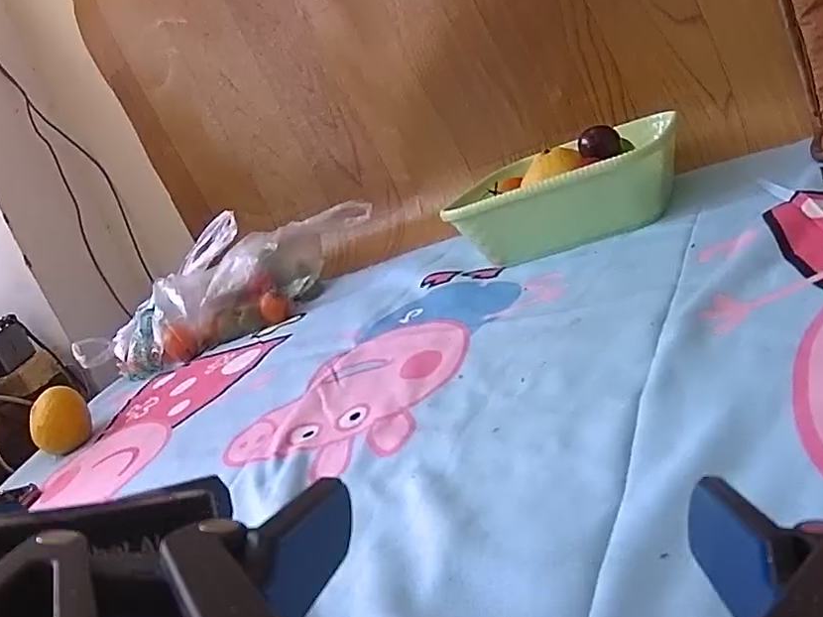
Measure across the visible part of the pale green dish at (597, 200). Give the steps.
Actual size: about 15.2 cm
Edges: (457, 228), (672, 162)
Size in pixels = sqrt((672 - 457)^2 + (228 - 162)^2) = 225 px
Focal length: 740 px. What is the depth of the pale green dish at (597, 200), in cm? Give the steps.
Depth = focal length * actual size / size in pixels = 740 * 15.2 / 225 = 50.0 cm
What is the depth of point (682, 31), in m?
0.57
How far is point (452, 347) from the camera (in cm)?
41.6
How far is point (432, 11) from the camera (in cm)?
61.3
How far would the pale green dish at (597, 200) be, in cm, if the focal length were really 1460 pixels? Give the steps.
Depth = focal length * actual size / size in pixels = 1460 * 15.2 / 225 = 98.6 cm
